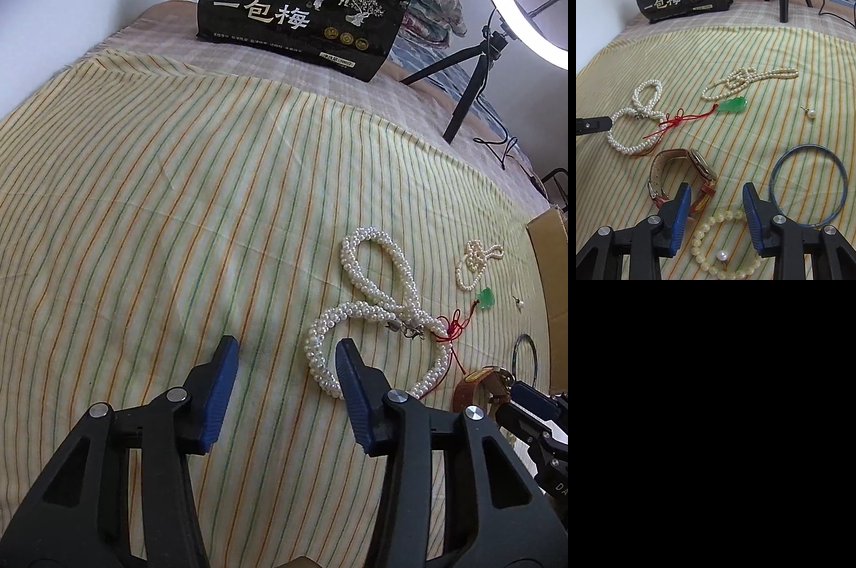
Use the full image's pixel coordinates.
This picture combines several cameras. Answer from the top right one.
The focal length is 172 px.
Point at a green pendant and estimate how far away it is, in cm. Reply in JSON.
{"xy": [733, 104], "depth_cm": 16.8}
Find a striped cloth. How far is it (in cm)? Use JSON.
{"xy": [776, 52], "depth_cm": 19.6}
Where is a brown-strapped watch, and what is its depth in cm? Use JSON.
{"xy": [681, 175], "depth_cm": 15.2}
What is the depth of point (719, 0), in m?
0.29
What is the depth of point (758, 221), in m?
0.08
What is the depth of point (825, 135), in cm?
13.5
